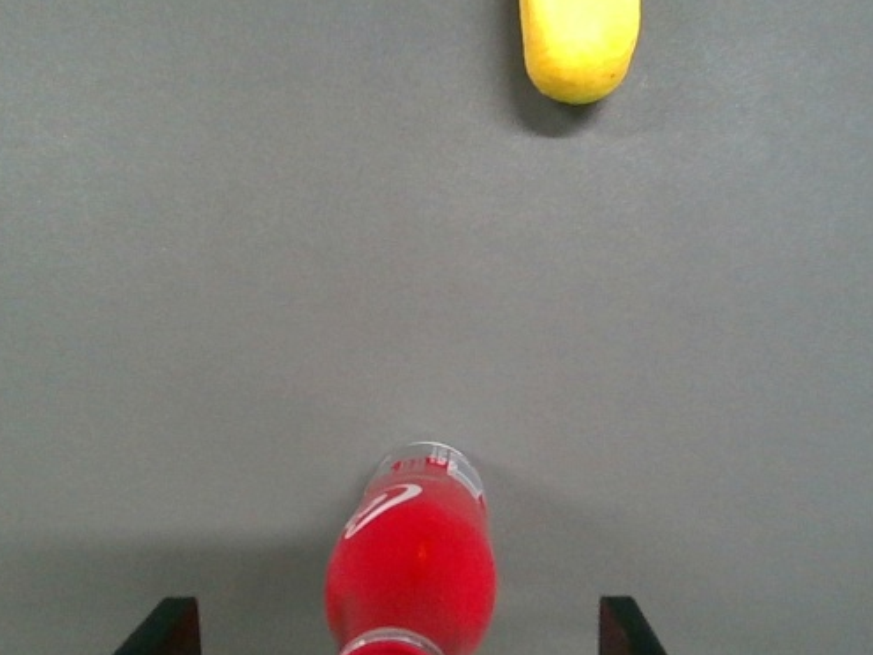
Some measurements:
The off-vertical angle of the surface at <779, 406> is 90 degrees.
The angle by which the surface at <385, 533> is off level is 75 degrees.
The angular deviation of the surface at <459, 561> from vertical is 17 degrees.
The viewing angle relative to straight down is 1 degree.
